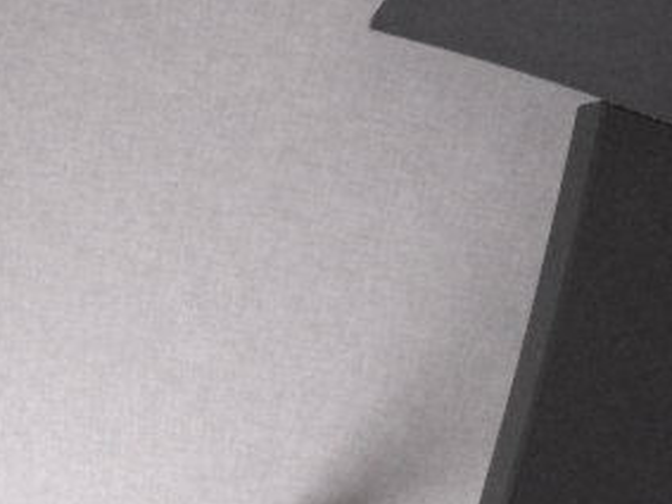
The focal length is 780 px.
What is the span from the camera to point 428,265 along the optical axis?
116.5 centimetres

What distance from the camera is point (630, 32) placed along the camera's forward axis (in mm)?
821

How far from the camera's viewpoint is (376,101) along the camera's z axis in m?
1.139

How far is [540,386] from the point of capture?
31.8 cm

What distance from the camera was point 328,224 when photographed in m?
1.143
